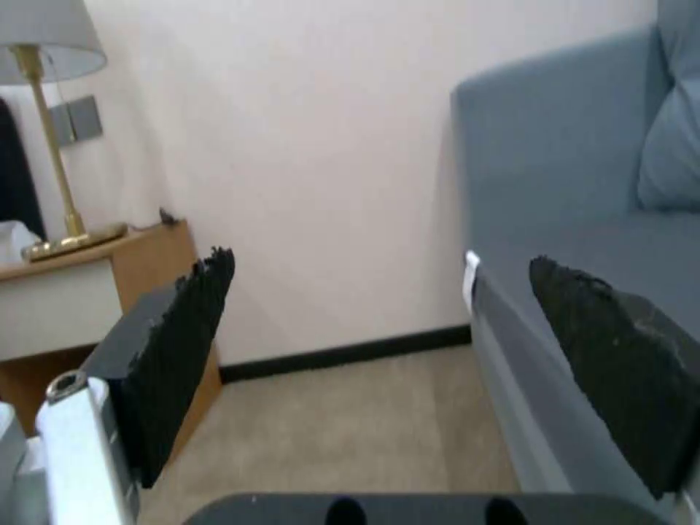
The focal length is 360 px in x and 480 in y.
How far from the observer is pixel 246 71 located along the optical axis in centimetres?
106.0

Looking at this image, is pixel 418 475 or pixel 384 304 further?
pixel 384 304

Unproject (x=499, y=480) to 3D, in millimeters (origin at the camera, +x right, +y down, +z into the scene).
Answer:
(290, 320, 692)

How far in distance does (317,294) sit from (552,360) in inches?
33.01

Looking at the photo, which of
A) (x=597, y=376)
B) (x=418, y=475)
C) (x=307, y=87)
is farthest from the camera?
(x=307, y=87)

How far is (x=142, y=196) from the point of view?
116.8 centimetres

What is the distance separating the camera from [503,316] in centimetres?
53.1

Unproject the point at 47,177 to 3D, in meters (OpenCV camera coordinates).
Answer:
(-1.025, -0.216, 1.195)

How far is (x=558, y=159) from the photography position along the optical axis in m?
0.833

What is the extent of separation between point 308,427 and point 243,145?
2.154ft

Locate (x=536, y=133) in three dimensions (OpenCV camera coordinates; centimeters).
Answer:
(43.9, -23.1, 84.0)

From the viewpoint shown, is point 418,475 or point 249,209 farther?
point 249,209

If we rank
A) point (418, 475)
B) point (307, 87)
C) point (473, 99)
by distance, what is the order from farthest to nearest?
point (307, 87) → point (473, 99) → point (418, 475)

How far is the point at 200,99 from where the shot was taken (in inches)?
43.03

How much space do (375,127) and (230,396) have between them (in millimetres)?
783

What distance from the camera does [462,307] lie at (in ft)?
3.602

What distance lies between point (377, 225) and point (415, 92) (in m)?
0.307

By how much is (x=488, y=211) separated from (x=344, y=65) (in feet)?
1.667

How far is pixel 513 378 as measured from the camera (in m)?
0.492

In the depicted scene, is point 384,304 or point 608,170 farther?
point 384,304

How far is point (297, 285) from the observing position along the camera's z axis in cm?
114.5

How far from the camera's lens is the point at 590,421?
30.1 cm

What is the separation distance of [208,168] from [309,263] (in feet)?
1.287
